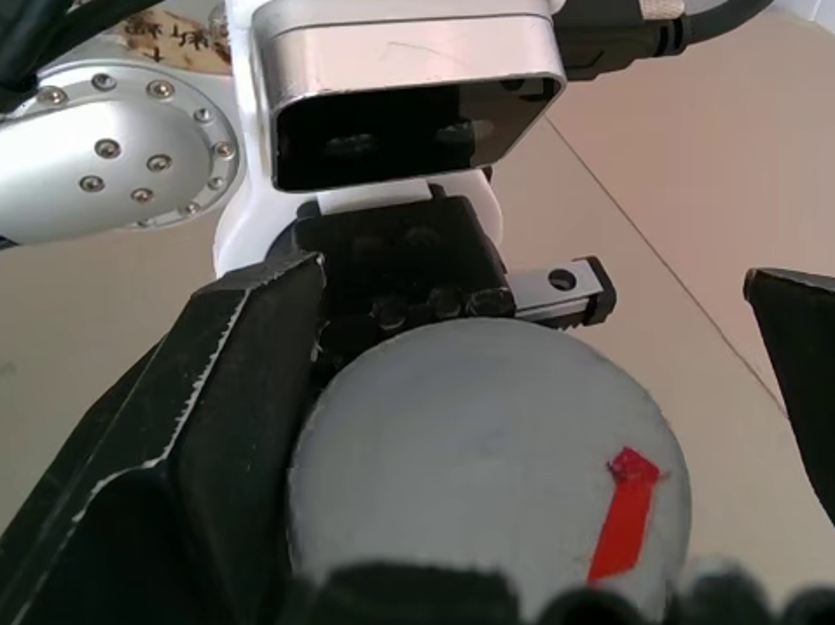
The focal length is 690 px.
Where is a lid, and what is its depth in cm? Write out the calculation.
Position in the image: (489, 453)
Opposite edges: (305, 430), (690, 499)
Size in pixels = √((690 − 305)² + (499 − 430)²) = 391 px
Physical size ≈ 4.8 cm
Depth = focal length × physical size ÷ size in pixels = 690 × 4.8 ÷ 391 = 8.5 cm
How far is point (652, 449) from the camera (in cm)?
8.5
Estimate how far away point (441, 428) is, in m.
0.09
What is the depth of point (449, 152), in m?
0.12
